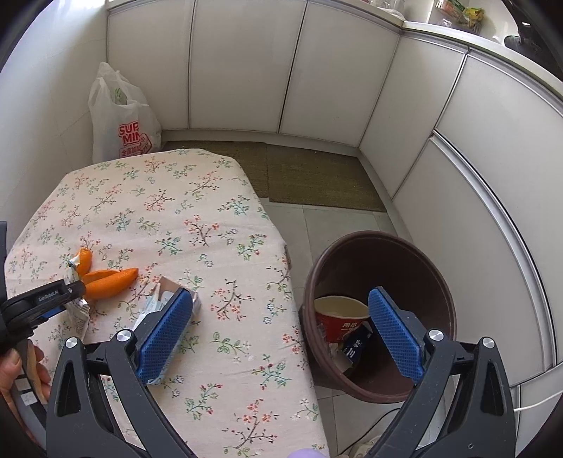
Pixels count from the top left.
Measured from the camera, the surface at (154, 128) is 715 mm away.
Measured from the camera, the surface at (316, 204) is 774 mm away.
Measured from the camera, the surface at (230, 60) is 618 mm away.
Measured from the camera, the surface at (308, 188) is 823 mm away.
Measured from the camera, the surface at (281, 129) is 891 mm away.
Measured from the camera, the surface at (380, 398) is 169 mm away.
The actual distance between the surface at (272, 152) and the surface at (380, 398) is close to 954 mm.
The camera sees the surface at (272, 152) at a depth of 941 mm.
